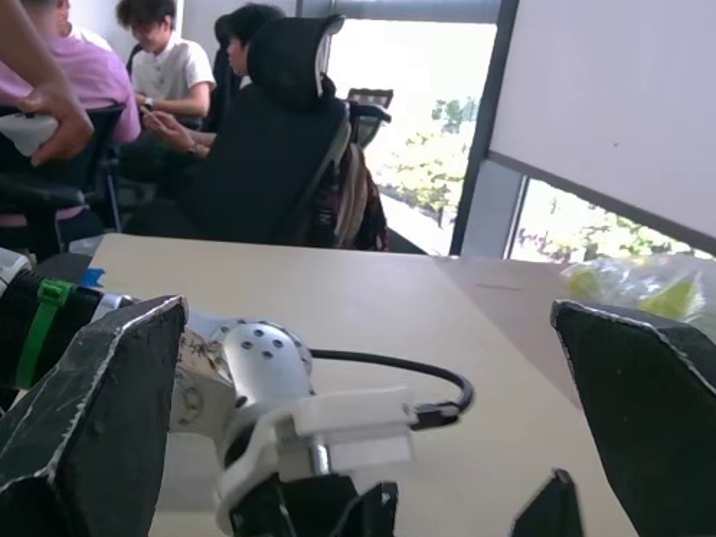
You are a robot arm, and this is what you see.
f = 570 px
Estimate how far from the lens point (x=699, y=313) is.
That's 48.1 centimeters.
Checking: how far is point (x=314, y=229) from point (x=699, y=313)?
Around 68.7 centimeters.
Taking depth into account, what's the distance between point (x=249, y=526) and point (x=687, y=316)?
They're about 40.5 centimeters apart.
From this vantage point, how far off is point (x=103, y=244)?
65.6 centimeters from the camera.
